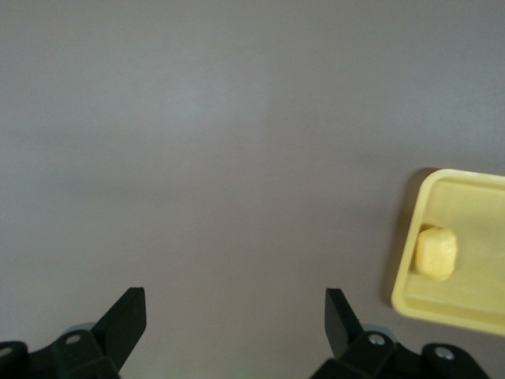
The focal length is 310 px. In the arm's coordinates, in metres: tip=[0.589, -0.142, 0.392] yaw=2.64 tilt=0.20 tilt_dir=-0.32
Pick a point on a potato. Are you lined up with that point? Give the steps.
Potato: pixel (436, 253)
Spot straight below the gripper: (291, 200)
Offset right in the picture: about 0.227 m
Offset up in the picture: about -0.075 m
Picture right, in the arm's axes = (cos(yaw), sin(yaw)) = (cos(2.64), sin(2.64)) = (-0.877, 0.481)
Picture up, in the arm's axes = (-sin(yaw), cos(yaw)) = (-0.481, -0.877)
Move = offset right * picture right + offset up * picture up = 0.227 * (-0.877, 0.481) + (-0.075) * (-0.481, -0.877) = (-0.163, 0.175) m
Target = tip + move = (0.589, -0.142) + (-0.163, 0.175) = (0.426, 0.033) m
Distance to move = sqrt((-0.163)^2 + 0.175^2) = 0.239 m
Lined up (within 0.02 m)? 0.239 >= 0.02, so no
